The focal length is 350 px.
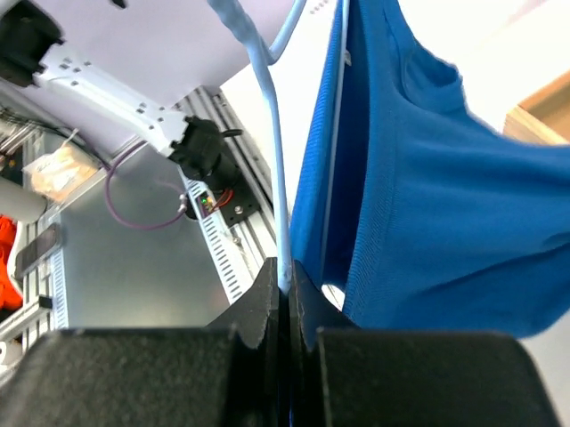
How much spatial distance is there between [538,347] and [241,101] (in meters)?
0.658

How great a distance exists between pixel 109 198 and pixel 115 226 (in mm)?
78

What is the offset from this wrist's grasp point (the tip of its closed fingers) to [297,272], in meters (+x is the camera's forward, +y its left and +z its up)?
(-0.030, -0.005, 0.000)

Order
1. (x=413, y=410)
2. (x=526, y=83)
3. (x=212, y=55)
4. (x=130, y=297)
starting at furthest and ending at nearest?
1. (x=212, y=55)
2. (x=130, y=297)
3. (x=526, y=83)
4. (x=413, y=410)

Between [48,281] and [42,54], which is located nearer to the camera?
[42,54]

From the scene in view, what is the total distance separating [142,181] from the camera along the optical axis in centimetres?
77.1

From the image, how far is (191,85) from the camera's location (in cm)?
82.6

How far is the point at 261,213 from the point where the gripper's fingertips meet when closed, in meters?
0.458

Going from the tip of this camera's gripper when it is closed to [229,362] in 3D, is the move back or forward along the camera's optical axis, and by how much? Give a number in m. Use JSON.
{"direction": "back", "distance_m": 0.114}

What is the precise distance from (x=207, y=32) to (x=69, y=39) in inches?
10.48

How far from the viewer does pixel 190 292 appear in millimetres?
593

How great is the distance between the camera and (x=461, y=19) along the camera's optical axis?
1.967ft

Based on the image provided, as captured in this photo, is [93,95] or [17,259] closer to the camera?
[93,95]

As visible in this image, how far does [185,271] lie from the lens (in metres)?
0.615

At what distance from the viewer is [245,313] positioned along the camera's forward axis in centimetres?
8.5

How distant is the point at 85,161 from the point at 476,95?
82.9 centimetres

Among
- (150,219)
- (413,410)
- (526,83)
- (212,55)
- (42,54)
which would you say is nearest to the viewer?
(413,410)

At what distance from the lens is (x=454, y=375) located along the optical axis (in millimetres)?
30

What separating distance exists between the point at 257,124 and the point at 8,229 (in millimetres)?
821

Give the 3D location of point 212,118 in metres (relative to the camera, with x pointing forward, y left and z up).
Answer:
(0.766, 0.168, 0.217)

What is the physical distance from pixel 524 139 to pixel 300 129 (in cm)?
35.2

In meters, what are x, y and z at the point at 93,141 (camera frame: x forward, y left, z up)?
(0.808, 0.455, 0.177)

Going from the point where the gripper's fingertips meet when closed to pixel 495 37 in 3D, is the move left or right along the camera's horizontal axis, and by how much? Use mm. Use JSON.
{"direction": "right", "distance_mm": 338}

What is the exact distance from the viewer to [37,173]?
2.699 ft

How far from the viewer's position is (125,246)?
0.706 metres

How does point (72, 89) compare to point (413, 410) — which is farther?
point (72, 89)

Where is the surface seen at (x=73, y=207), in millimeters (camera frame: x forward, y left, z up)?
(838, 522, 23)
